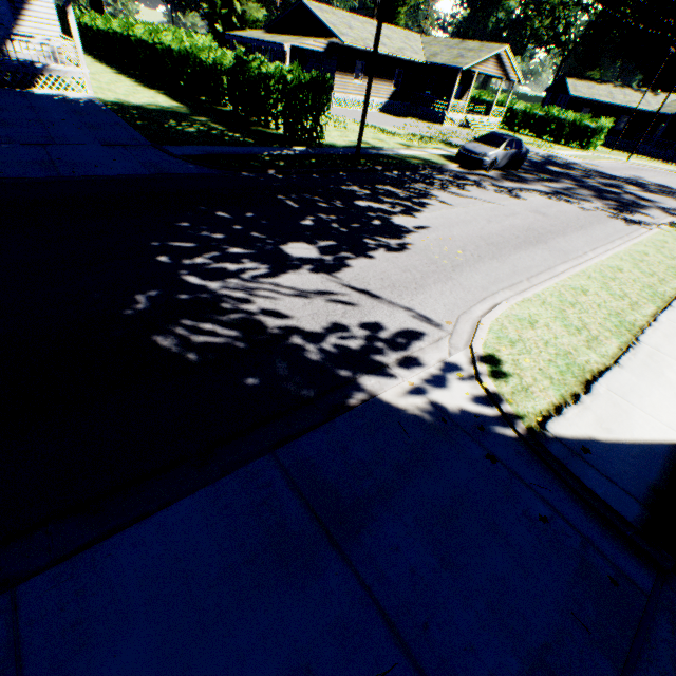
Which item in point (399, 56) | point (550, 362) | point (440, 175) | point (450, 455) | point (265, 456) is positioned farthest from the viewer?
point (399, 56)

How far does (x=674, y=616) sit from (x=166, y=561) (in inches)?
176

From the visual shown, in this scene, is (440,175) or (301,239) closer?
(301,239)

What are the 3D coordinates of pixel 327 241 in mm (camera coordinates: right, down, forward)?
(-239, -2299, 8039)

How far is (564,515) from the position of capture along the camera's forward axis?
356 centimetres

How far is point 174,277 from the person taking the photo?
232 inches

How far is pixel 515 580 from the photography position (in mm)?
3021

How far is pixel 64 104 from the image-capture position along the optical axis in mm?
14914

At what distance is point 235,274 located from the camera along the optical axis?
6270 millimetres

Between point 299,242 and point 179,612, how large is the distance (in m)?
6.74

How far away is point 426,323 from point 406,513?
11.3ft

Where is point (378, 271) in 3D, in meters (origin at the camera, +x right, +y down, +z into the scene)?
(0.87, -1.41, 7.24)

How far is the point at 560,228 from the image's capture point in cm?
1198

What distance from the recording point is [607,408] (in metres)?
4.90

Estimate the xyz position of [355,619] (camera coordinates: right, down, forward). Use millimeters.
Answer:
(135, 2173, 2609)

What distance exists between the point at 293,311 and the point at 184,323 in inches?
66.0

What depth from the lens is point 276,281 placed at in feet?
20.7

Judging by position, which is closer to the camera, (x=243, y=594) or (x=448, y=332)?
(x=243, y=594)

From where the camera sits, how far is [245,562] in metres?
2.79

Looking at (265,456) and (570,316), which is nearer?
(265,456)

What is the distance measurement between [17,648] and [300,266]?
597 centimetres

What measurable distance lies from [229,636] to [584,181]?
1052 inches

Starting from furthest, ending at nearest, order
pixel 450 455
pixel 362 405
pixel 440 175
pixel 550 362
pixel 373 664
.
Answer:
1. pixel 440 175
2. pixel 550 362
3. pixel 362 405
4. pixel 450 455
5. pixel 373 664
